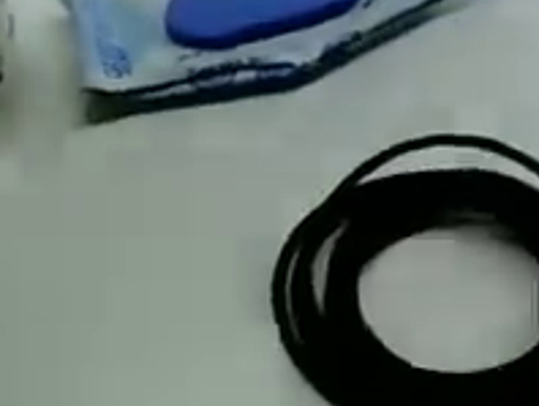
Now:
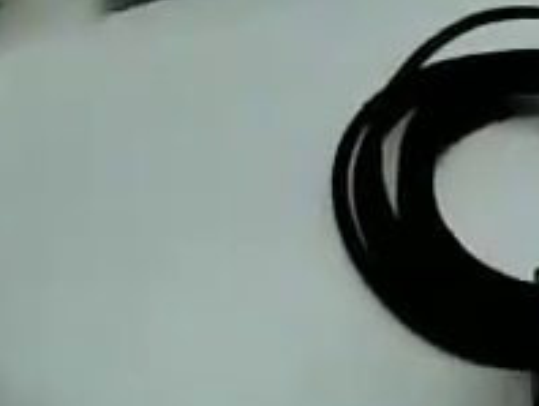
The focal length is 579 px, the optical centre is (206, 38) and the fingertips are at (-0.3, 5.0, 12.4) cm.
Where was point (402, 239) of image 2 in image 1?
[330, 336]
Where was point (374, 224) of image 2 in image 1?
[305, 321]
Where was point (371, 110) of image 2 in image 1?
[310, 223]
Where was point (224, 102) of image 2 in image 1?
[185, 214]
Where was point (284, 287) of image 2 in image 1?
[232, 372]
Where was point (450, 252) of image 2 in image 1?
[372, 347]
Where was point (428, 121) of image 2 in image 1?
[358, 232]
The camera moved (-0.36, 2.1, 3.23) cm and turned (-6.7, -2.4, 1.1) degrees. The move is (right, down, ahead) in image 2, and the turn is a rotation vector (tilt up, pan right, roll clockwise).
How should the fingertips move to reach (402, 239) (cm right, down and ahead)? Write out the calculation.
Match in image 1: (330, 336)
Lens distortion: large, but it mostly cancels out here
Corrected for the turn = (330, 336) rotated by (6.7, 2.4, -1.1) degrees = (354, 255)
Disparity in x = 354 - 402 = -48 px
Pixels from centre = 354 - 206 = 148 px
Depth = (focal length * move right - pixels from centre * move ahead) / disparity = (579 * (-0.36) - 148 * 3.23) / (-48) = (-208.44 - 478.04) / (-48) = -686.48 / (-48) = 14.3 cm
Right of the camera ~ 5.3 cm
Down from the camera ~ 5.4 cm
From the fingertips = (right, down, depth) - fingertips = (5.3, 5.4, 14.3) - (-0.3, 5.0, 12.4) = (5.6, 0.4, 1.9) cm
Would closing now pinch that exact spot? no
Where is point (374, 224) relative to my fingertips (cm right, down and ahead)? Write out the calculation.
Match in image 1: (305, 321)
Lens distortion: large, but it mostly cancels out here
Corrected for the turn = (305, 321) rotated by (6.7, 2.4, -1.1) degrees = (329, 241)
Disparity in x = 329 - 374 = -45 px
Pixels from centre = 329 - 206 = 123 px
Depth = (focal length * move right - pixels from centre * move ahead) / disparity = (579 * (-0.36) - 123 * 3.23) / (-45) = (-208.44 - 397.29) / (-45) = -605.73 / (-45) = 13.5 cm
Right of the camera ~ 4.1 cm
Down from the camera ~ 4.6 cm
From the fingertips = (right, down, depth) - fingertips = (4.1, 4.6, 13.5) - (-0.3, 5.0, 12.4) = (4.4, -0.4, 1.1) cm
Would closing now pinch that exact spot? maybe
